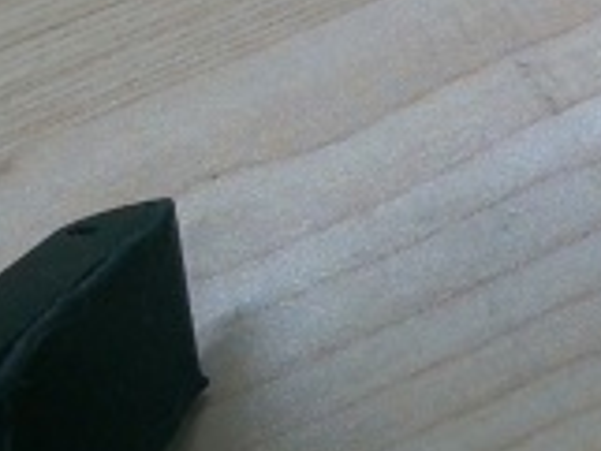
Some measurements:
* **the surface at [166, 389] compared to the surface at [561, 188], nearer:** the surface at [166, 389]
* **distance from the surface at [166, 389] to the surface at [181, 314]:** 0.8 cm
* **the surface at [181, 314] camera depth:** 9.4 cm
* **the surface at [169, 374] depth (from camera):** 9.2 cm
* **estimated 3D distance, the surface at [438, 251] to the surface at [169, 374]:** 4.0 cm
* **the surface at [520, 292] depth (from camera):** 10.7 cm
